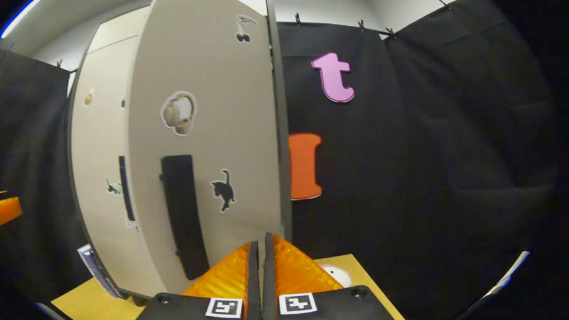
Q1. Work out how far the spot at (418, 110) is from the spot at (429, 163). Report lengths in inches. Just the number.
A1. 13.0

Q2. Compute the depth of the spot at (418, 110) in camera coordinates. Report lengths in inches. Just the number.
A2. 36.5

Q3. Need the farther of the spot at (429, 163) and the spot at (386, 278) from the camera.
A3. spot at (386, 278)

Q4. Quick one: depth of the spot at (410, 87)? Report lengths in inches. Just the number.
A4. 37.2

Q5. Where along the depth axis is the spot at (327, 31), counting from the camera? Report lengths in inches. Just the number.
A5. 35.7

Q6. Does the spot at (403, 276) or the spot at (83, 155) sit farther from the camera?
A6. spot at (403, 276)

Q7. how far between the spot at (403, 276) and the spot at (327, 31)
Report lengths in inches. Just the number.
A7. 68.4

